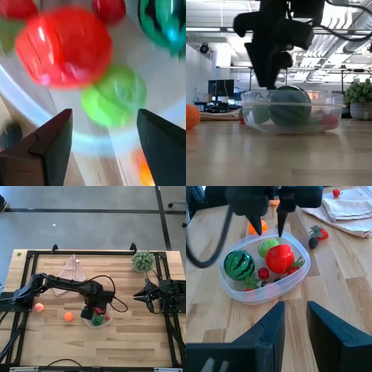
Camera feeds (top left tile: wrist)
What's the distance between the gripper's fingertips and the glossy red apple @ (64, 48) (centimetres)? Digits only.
4.8
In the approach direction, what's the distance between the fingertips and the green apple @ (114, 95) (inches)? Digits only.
1.3
